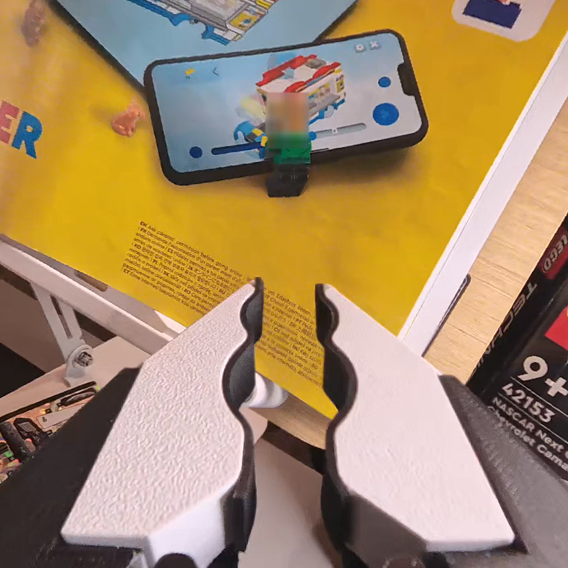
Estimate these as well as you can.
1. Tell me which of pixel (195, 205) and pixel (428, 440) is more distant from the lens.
Pixel (195, 205).
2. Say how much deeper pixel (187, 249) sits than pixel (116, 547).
About 5.1 inches.
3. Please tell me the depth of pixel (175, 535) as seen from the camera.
About 2.4 inches.
